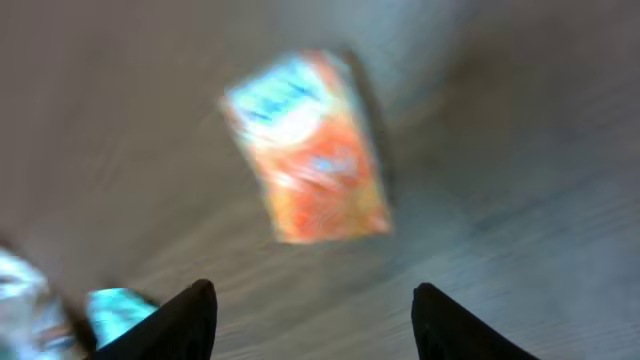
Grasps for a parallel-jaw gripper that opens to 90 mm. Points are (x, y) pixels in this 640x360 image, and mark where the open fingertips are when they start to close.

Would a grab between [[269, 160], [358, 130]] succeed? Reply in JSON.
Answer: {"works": false, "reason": "too_narrow"}

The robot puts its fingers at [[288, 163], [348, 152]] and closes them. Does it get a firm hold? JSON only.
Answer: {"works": false, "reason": "too_narrow"}

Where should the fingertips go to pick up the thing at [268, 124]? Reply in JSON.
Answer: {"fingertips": [[251, 171], [396, 141]]}

